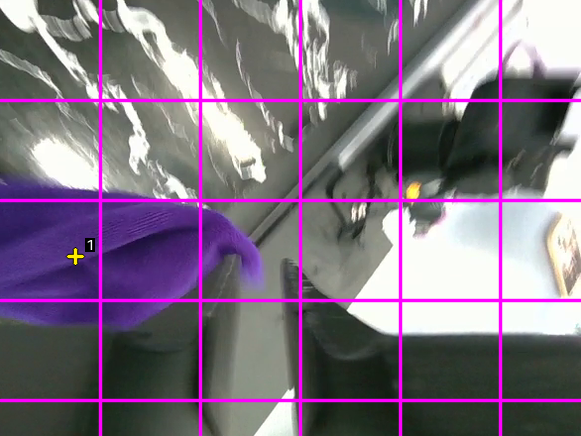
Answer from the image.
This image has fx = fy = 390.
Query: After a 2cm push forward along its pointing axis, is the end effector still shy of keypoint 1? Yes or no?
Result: Yes
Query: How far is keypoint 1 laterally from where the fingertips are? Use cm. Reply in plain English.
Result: Roughly 10.5cm left.
